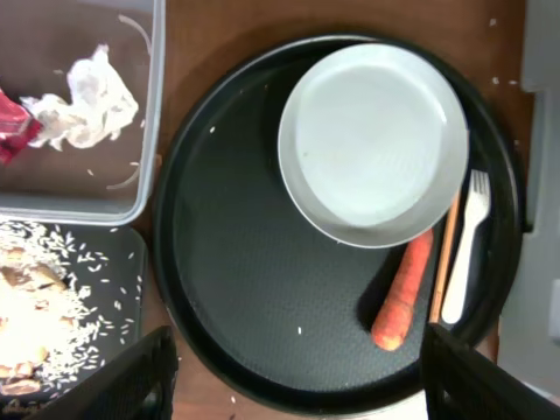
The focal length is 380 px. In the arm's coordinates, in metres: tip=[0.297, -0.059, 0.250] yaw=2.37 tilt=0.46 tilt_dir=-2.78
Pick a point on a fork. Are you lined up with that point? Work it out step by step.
Fork: pixel (478, 196)
Going straight down, the gripper lands at: (242, 234)
Gap right in the image ≈ 0.238 m
Gap up in the image ≈ 0.038 m
Image right, in the arm's axes = (cos(yaw), sin(yaw)) = (cos(2.37), sin(2.37)) = (-0.717, 0.697)
Image up, in the arm's axes = (-sin(yaw), cos(yaw)) = (-0.697, -0.717)
Move = gap right × image right + gap up × image up = 0.238 × (-0.717, 0.697) + 0.038 × (-0.697, -0.717) = (-0.197, 0.139) m
New position = tip + move = (0.297, -0.059) + (-0.197, 0.139) = (0.100, 0.080) m
Distance to move = √((-0.197)² + 0.139²) = 0.241 m
Lined up (within 0.02 m)? 0.241 ≥ 0.02, so no
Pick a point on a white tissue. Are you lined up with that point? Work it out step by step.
White tissue: pixel (84, 121)
Going straight down, the gripper lands at: (242, 234)
Gap right in the image ≈ -0.125 m
Gap up in the image ≈ 0.092 m
Image right, in the arm's axes = (cos(yaw), sin(yaw)) = (cos(2.37), sin(2.37)) = (-0.717, 0.697)
Image up, in the arm's axes = (-sin(yaw), cos(yaw)) = (-0.697, -0.717)
Move = gap right × image right + gap up × image up = -0.125 × (-0.717, 0.697) + 0.092 × (-0.697, -0.717) = (0.026, -0.153) m
New position = tip + move = (0.297, -0.059) + (0.026, -0.153) = (0.323, -0.212) m
Distance to move = √(0.026² + (-0.153)²) = 0.155 m
Lined up (within 0.02 m)? 0.155 ≥ 0.02, so no
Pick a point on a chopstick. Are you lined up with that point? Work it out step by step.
Chopstick: pixel (436, 301)
Going straight down, the gripper lands at: (242, 234)
Gap right in the image ≈ 0.198 m
Gap up in the image ≈ -0.071 m
Image right, in the arm's axes = (cos(yaw), sin(yaw)) = (cos(2.37), sin(2.37)) = (-0.717, 0.697)
Image up, in the arm's axes = (-sin(yaw), cos(yaw)) = (-0.697, -0.717)
Move = gap right × image right + gap up × image up = 0.198 × (-0.717, 0.697) + (-0.071) × (-0.697, -0.717) = (-0.092, 0.189) m
New position = tip + move = (0.297, -0.059) + (-0.092, 0.189) = (0.205, 0.130) m
Distance to move = √((-0.092)² + 0.189²) = 0.210 m
Lined up (within 0.02 m)? 0.210 ≥ 0.02, so no
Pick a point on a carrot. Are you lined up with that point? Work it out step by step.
Carrot: pixel (392, 321)
Going straight down, the gripper lands at: (242, 234)
Gap right in the image ≈ 0.140 m
Gap up in the image ≈ -0.080 m
Image right, in the arm's axes = (cos(yaw), sin(yaw)) = (cos(2.37), sin(2.37)) = (-0.717, 0.697)
Image up, in the arm's axes = (-sin(yaw), cos(yaw)) = (-0.697, -0.717)
Move = gap right × image right + gap up × image up = 0.140 × (-0.717, 0.697) + (-0.080) × (-0.697, -0.717) = (-0.045, 0.155) m
New position = tip + move = (0.297, -0.059) + (-0.045, 0.155) = (0.252, 0.096) m
Distance to move = √((-0.045)² + 0.155²) = 0.161 m
Lined up (within 0.02 m)? 0.161 ≥ 0.02, so no
